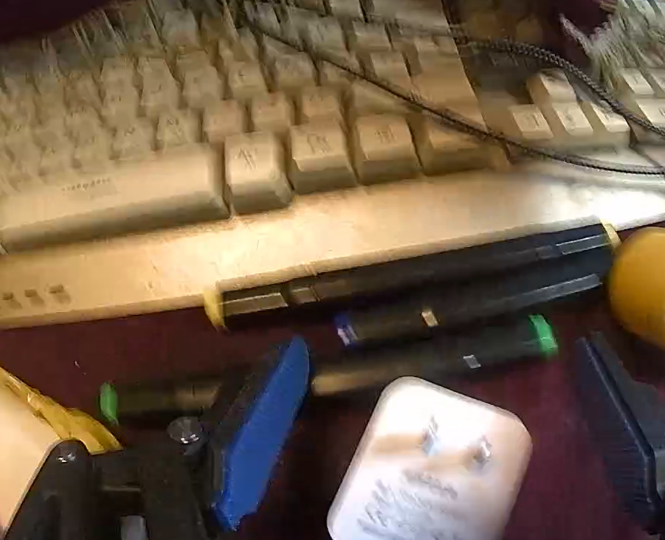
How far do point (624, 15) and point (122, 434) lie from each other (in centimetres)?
27.7

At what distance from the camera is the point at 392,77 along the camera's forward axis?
15.9 centimetres

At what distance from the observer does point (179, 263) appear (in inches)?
6.20

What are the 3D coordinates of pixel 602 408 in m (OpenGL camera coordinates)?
(0.057, -0.032, -0.083)

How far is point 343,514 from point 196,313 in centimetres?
8.4

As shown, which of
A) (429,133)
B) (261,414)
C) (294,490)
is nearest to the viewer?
(261,414)

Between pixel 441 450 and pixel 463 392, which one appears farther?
pixel 463 392

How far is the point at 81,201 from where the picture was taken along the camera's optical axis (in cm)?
15.2

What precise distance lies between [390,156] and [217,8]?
4.22 inches

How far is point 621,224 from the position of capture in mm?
151

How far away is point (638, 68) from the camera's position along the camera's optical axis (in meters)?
0.156

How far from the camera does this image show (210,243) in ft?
0.523

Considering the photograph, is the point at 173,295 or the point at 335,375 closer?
the point at 335,375

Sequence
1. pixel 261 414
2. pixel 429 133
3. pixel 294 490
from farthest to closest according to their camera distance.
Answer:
pixel 429 133
pixel 294 490
pixel 261 414

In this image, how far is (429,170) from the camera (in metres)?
0.159

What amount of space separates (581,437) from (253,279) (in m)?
0.116

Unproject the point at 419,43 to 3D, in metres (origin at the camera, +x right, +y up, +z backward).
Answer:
(0.032, 0.092, -0.165)

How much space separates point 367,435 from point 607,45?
184 mm

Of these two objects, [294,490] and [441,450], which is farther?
[294,490]

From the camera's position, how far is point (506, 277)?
13.6 cm

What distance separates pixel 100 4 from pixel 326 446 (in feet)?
0.662

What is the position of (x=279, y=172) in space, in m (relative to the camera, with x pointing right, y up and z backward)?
(-0.019, 0.033, -0.151)

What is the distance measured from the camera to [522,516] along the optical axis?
0.365 feet
